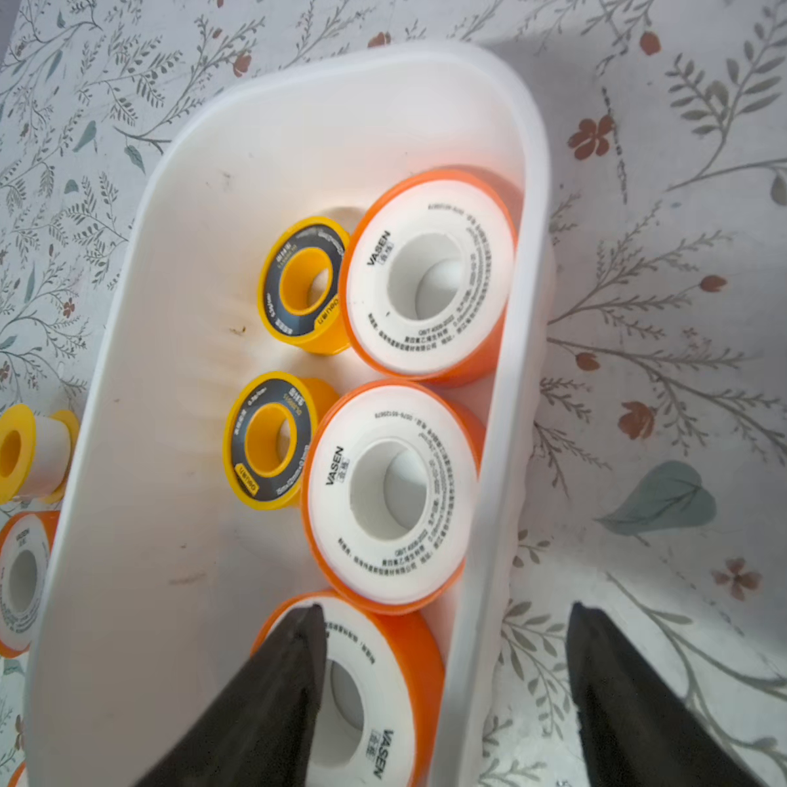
**Relative move from jaws to the yellow spool at pixel x=302, y=318?
a) 2.5in to the right / 1.0in up / 4.7in forward
b) 2.5in to the right / 1.0in down / 4.7in forward
c) 2.5in to the left / 1.0in down / 4.7in forward
d) 2.5in to the left / 1.0in up / 4.7in forward**
d) 2.5in to the left / 1.0in up / 4.7in forward

**Work out how far left or right the white storage box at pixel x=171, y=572 is from the claw.
a) 4.8in to the left
b) 4.8in to the right**
a) 4.8in to the left

**distance from camera to the white storage box?
a) 2.7in
b) 7.6in
c) 1.6in
d) 4.6in**
b) 7.6in

